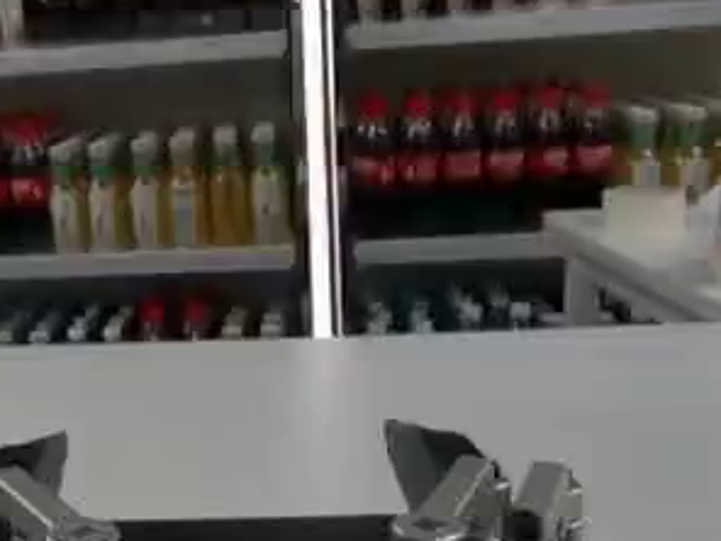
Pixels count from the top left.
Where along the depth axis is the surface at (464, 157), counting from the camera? 140 cm
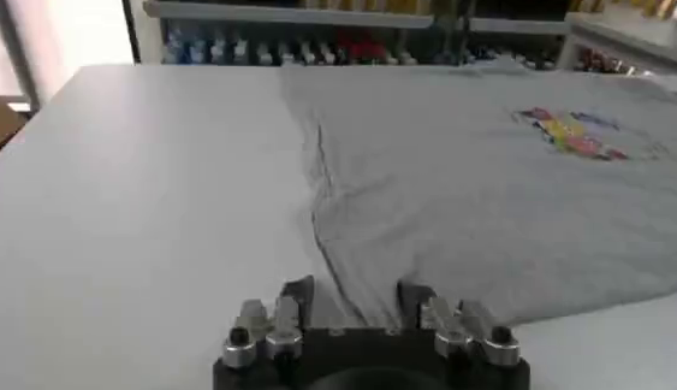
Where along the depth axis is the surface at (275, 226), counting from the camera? 25 cm
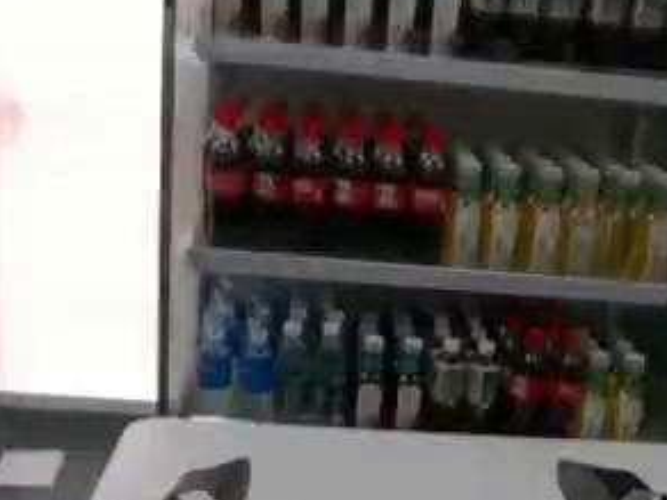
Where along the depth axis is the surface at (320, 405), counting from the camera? 139 cm
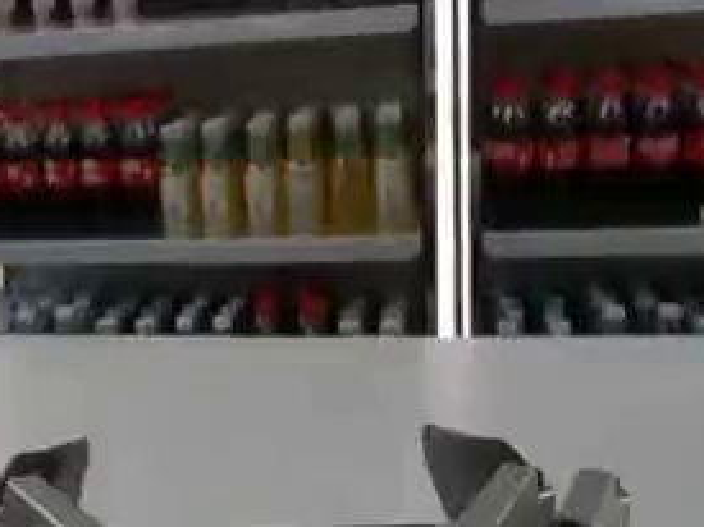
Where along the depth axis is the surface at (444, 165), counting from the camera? 125 cm
